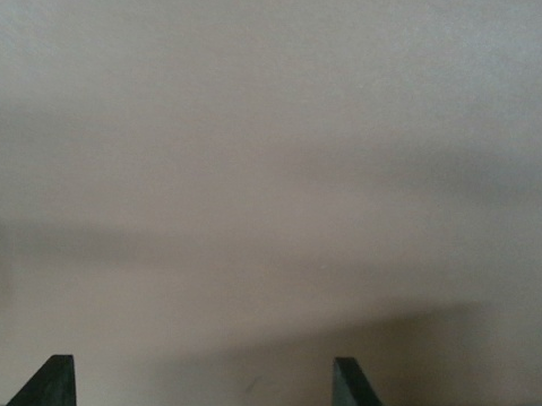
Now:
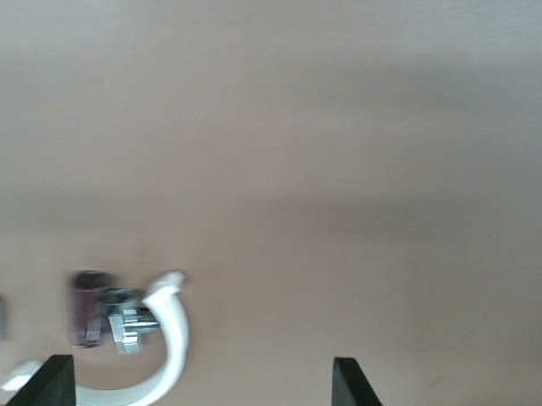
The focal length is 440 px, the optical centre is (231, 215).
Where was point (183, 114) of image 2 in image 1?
out of view
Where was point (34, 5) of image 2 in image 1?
out of view
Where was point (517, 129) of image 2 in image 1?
[310, 95]
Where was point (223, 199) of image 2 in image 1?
[1, 152]
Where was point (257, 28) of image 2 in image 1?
out of view
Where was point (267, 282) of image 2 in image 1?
[55, 252]
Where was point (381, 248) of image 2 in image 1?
[177, 220]
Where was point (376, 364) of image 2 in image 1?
[185, 359]
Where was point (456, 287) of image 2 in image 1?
[264, 272]
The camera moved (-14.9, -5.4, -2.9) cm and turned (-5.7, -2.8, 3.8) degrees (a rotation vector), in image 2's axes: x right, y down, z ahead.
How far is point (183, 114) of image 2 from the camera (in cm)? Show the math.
In image 1: out of view, so can't triangulate
Depth ≈ 32.4 cm
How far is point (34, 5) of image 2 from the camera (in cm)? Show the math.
In image 1: out of view, so can't triangulate
Depth ≈ 29.7 cm
